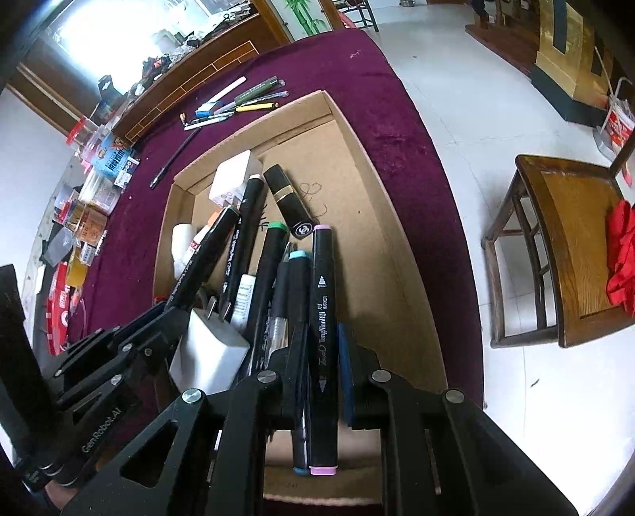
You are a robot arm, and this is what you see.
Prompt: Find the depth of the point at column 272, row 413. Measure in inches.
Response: 2.6 inches

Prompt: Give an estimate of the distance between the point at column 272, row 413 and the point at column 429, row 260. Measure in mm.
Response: 131 millimetres

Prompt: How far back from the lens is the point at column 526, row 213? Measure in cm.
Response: 47.0 centimetres

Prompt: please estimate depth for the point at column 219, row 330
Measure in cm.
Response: 14.1 centimetres

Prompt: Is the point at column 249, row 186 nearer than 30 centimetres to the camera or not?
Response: Yes

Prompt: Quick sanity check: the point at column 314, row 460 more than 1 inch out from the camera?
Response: Yes

